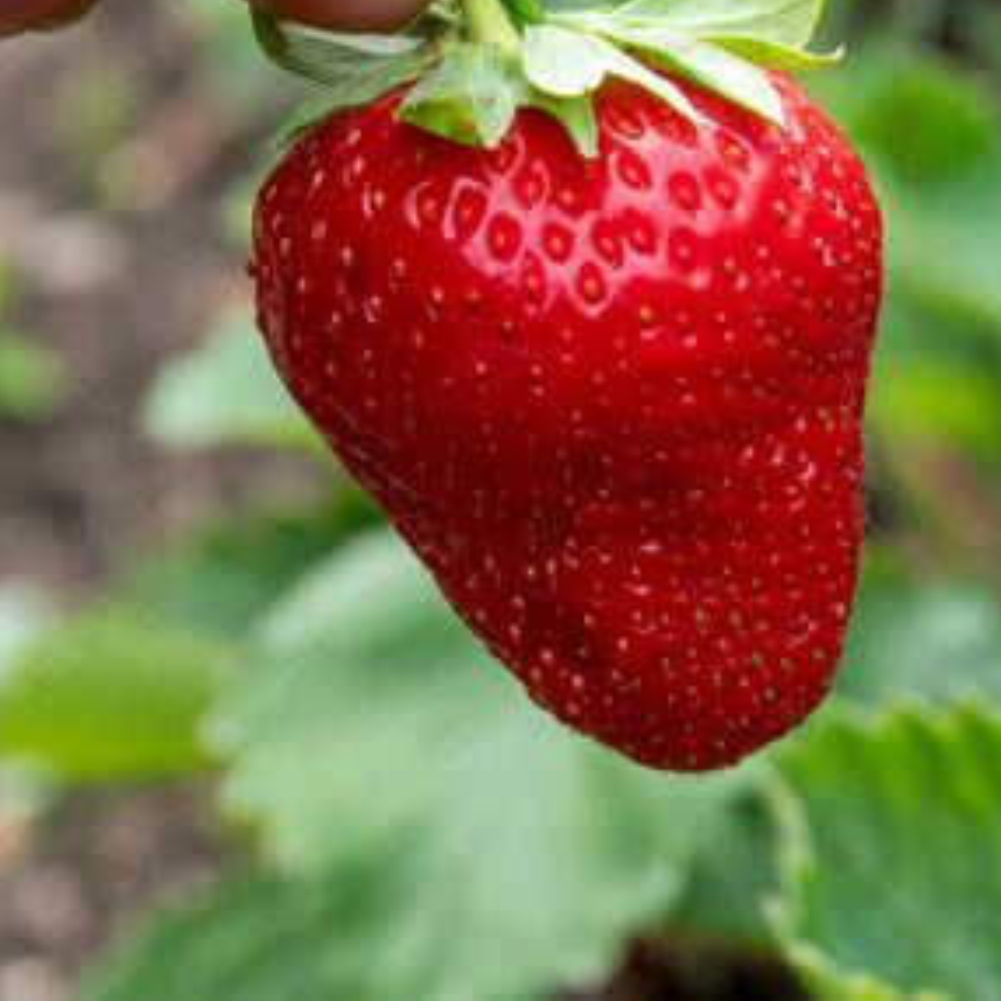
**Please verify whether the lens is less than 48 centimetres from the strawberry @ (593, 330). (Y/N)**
Y

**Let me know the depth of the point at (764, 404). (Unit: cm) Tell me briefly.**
25.0 centimetres or so.

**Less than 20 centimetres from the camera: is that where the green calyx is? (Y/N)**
N

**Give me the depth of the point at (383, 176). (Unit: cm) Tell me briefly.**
It's 25.1 centimetres away.

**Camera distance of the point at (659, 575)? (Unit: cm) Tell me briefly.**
That's 25.2 centimetres.

